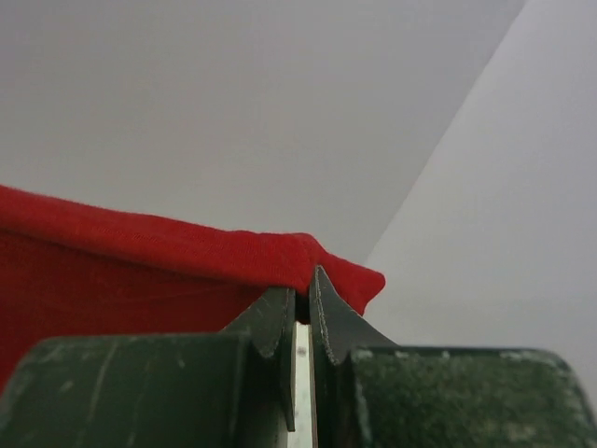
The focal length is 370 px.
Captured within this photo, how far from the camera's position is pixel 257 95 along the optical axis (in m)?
0.416

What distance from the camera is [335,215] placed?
1.886 feet

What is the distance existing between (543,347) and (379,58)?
34.0 centimetres

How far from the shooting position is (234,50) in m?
0.378

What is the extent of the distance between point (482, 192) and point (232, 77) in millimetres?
312

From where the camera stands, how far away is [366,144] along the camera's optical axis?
1.598 feet

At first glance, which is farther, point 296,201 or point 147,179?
point 296,201

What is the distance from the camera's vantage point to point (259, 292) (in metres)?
0.126

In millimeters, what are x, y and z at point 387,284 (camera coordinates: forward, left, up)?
(609, -135, -90)

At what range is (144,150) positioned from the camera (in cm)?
44.0

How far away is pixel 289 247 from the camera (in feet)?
0.433

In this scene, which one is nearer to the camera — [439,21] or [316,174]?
[439,21]

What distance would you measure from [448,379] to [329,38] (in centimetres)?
41.4

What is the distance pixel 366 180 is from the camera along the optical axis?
0.533 meters

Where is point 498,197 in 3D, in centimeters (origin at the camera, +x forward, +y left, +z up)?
(40.2, -21.2, 3.6)

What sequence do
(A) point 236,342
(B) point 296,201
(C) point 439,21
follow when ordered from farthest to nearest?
1. (B) point 296,201
2. (C) point 439,21
3. (A) point 236,342

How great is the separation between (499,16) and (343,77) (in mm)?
182
